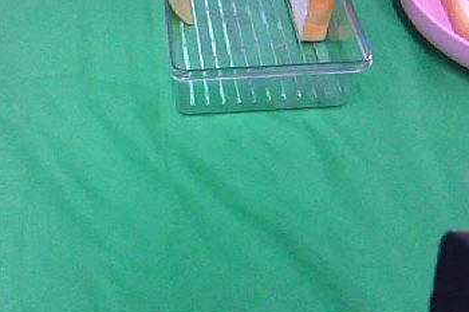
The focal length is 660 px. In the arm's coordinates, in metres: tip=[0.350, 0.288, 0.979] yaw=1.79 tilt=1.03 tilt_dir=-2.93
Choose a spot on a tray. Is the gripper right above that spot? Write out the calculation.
Tray: pixel (236, 0)
Going straight down, the gripper lands: below the image
Gap right in the image ≈ 0.066 m
Gap up in the image ≈ 0.351 m
Image right, in the arm's axes = (cos(yaw), sin(yaw)) = (cos(1.79), sin(1.79)) = (-0.217, 0.976)
Image up, in the arm's axes = (-sin(yaw), cos(yaw)) = (-0.976, -0.217)
Move = gap right × image right + gap up × image up = 0.066 × (-0.217, 0.976) + 0.351 × (-0.976, -0.217) = (-0.357, -0.012) m
New position = tip + move = (0.350, 0.288) + (-0.357, -0.012) = (-0.007, 0.276) m
Distance to move = √((-0.357)² + (-0.012)²) = 0.357 m
Lined up (within 0.02 m)? 0.357 ≥ 0.02, so no
